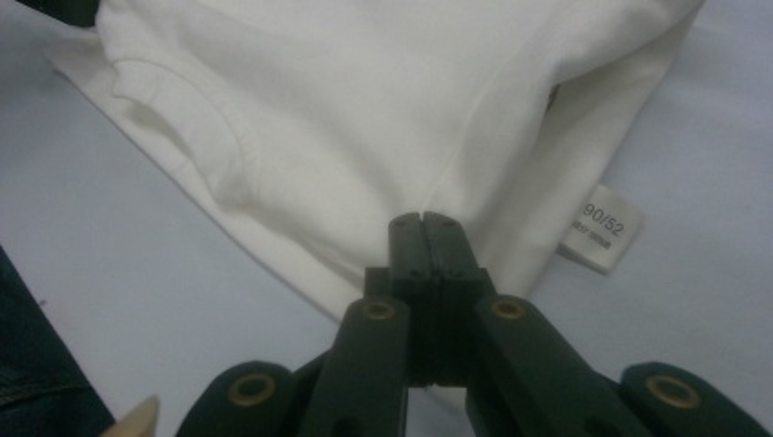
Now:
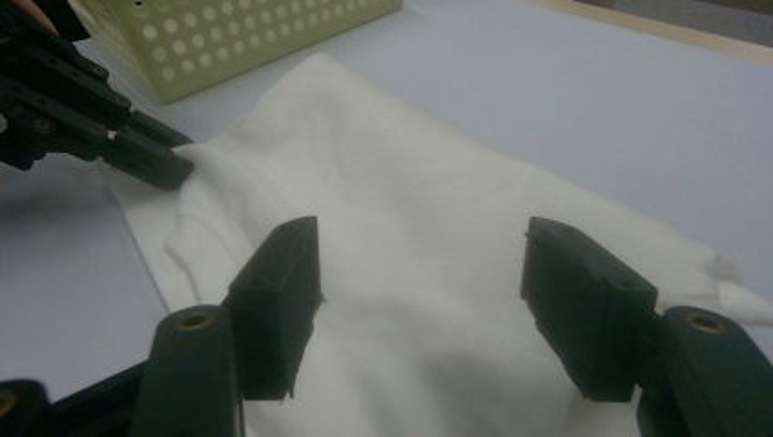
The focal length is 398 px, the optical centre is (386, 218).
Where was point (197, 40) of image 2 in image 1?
out of view
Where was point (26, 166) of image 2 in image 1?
moved
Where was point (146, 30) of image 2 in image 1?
out of view
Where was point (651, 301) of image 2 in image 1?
on the gripper
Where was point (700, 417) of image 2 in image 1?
on the gripper
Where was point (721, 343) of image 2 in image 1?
on the gripper
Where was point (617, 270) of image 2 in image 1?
on the gripper
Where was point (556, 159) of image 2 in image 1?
out of view
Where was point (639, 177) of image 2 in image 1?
out of view
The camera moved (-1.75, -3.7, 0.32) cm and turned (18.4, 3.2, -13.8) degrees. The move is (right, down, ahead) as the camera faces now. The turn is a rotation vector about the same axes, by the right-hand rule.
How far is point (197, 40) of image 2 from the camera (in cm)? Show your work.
Same point in image 1: out of view, so can't triangulate
Depth ≈ 30.0 cm
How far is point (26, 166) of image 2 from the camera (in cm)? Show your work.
Same point in image 1: it moved, so can't triangulate
Depth ≈ 19.4 cm
